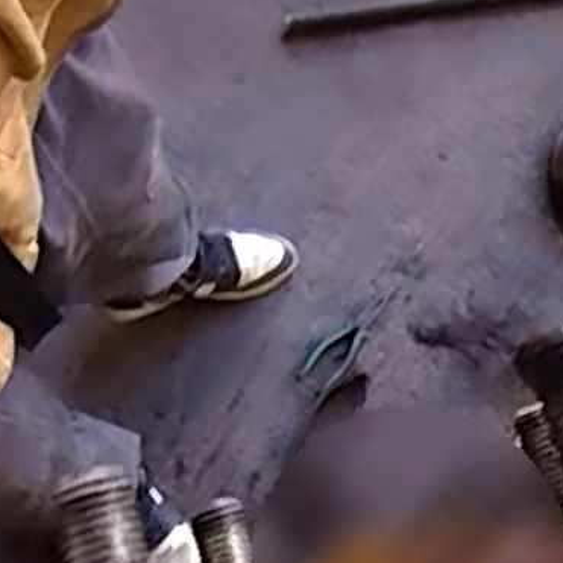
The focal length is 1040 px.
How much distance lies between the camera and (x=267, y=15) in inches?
66.20

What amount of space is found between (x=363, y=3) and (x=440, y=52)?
15.8 centimetres

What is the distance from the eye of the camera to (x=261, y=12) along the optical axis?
168.8cm

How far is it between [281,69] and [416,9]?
24.1 cm

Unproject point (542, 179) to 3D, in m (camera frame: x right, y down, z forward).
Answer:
(0.388, -0.152, 1.514)

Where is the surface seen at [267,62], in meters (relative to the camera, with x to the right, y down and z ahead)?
(-0.020, -0.344, 1.646)

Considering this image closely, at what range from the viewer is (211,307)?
1.446m

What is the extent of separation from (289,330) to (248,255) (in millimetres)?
121

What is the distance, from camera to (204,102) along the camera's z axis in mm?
1608

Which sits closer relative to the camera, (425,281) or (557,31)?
(425,281)

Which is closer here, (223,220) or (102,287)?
(102,287)

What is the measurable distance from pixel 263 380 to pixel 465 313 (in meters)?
0.297

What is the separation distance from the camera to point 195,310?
1455mm

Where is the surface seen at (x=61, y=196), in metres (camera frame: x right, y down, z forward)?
(-0.147, -0.057, 0.719)

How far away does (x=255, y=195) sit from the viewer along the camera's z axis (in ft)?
5.016

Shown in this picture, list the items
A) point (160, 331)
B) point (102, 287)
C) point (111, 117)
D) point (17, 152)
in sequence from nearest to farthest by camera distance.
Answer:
point (17, 152) < point (111, 117) < point (102, 287) < point (160, 331)

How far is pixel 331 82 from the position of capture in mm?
1625

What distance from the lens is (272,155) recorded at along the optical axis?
1.566 metres

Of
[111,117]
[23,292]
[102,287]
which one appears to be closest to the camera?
[23,292]

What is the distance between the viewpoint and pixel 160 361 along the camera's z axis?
1431 millimetres

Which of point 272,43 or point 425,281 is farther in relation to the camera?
point 272,43

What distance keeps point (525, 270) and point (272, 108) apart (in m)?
0.465

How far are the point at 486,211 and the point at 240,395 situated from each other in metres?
0.452
